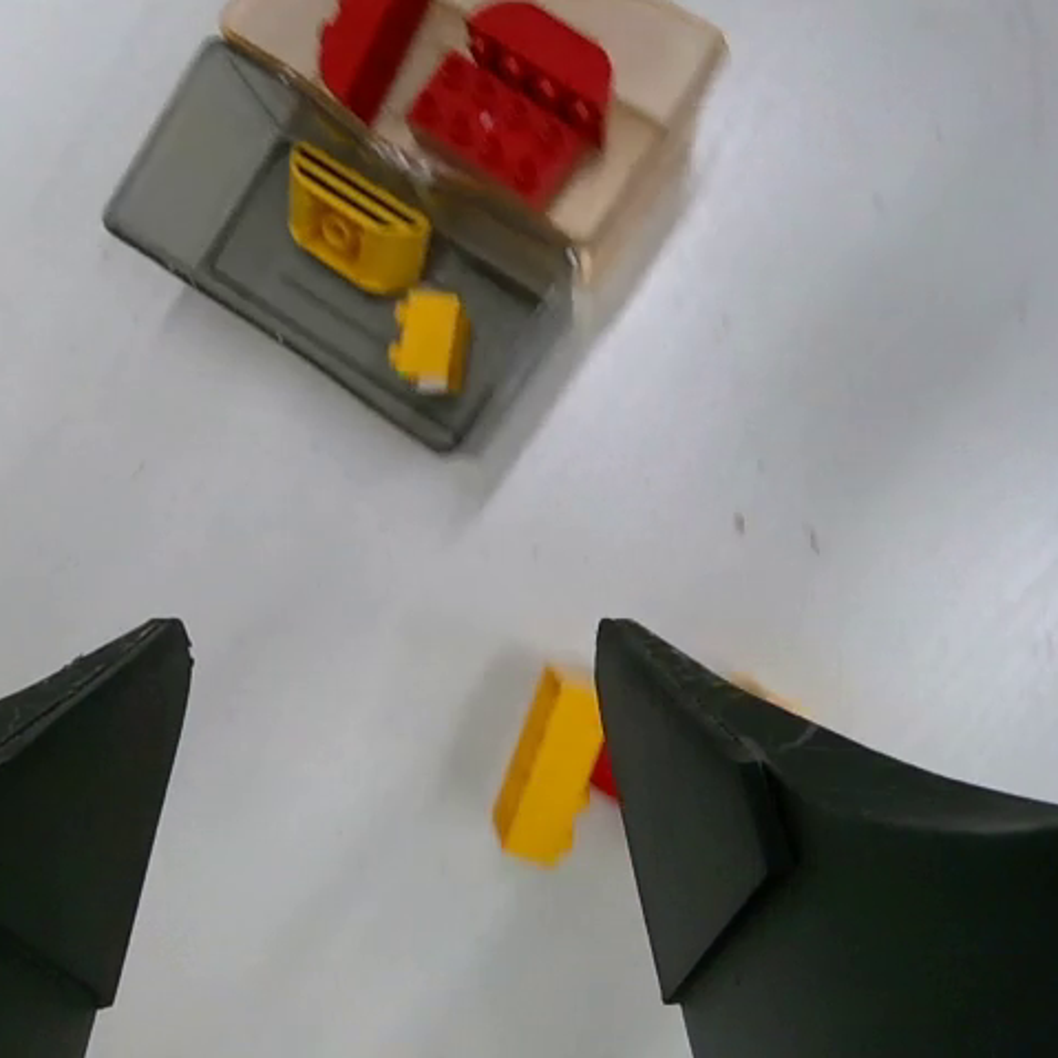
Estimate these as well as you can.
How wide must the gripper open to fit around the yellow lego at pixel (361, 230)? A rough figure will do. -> About 4 centimeters
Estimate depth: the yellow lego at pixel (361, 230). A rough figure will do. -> About 33 centimeters
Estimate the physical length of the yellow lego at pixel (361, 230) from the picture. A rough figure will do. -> About 6 centimeters
